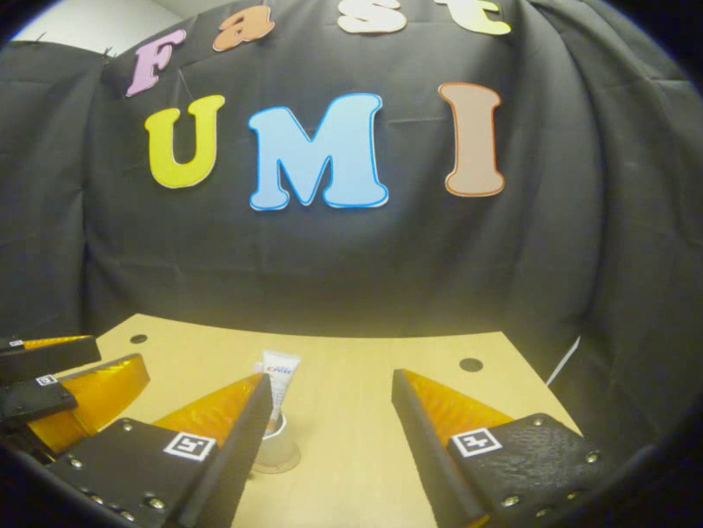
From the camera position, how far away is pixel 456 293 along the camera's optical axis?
0.66 m

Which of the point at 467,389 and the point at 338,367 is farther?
the point at 338,367

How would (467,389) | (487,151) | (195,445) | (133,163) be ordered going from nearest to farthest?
(195,445) → (467,389) → (487,151) → (133,163)

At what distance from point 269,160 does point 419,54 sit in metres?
0.52

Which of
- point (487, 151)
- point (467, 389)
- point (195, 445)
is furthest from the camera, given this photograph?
point (487, 151)

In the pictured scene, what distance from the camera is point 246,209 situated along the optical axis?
2.242 feet

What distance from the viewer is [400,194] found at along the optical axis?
0.60 metres

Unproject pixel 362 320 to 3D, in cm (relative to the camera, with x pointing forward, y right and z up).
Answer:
(71.5, 3.1, -16.7)

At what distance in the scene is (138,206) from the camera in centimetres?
70.4

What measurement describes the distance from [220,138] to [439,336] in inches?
33.80

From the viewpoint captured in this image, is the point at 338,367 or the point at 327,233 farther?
the point at 327,233

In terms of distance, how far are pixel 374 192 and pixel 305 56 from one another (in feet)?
1.61

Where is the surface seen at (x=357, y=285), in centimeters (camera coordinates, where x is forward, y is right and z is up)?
(69.0, 1.6, -6.1)

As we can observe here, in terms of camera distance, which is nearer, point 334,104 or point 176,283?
point 334,104

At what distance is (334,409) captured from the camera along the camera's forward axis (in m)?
0.43

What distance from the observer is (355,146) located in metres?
0.60

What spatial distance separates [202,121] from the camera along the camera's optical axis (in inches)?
24.81

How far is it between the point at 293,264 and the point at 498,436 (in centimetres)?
66.9

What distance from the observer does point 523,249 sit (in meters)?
0.58

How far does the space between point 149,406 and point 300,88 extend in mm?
891

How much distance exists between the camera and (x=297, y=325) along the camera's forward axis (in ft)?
2.46

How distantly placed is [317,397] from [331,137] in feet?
2.09

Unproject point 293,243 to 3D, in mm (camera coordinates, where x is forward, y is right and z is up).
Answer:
(689, -146, 59)
